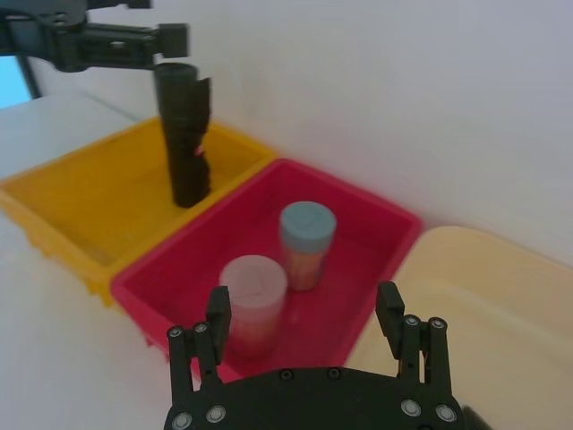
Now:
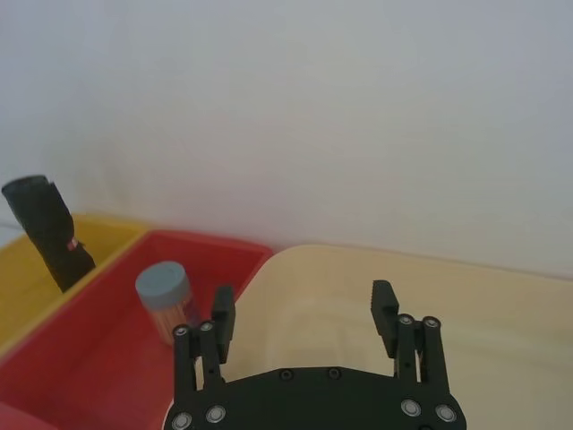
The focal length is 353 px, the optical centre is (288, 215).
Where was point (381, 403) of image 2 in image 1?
on the gripper
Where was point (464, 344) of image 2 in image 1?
[545, 353]
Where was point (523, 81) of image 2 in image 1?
out of view
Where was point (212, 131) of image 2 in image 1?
[348, 60]
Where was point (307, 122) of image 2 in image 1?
[473, 81]
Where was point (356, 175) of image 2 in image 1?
[500, 154]
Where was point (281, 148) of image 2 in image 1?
[424, 101]
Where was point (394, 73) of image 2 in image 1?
out of view
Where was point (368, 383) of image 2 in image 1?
on the gripper
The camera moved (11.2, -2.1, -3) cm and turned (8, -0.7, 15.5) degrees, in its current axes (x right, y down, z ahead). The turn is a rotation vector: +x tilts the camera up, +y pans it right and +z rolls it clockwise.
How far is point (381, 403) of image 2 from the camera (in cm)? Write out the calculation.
In image 1: it moves with the camera, so can't triangulate
Depth by eye ≈ 10.2 cm
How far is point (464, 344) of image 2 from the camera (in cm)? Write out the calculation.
In image 1: (545, 353)
Lens distortion: small
With the camera's turn undone = (545, 353) rotated by (-8, 0.7, -15.5) degrees = (602, 333)
Disparity in x = 602 - 464 = 138 px
Pixels from centre = 602 - 288 = 314 px
Depth = (focal length × move right - pixels from centre × move ahead) / disparity = (353 × 11.2 - 314 × (-3)) / 138 = (3953.6 - (-942)) / 138 = 4895.6 / 138 = 35.5 cm
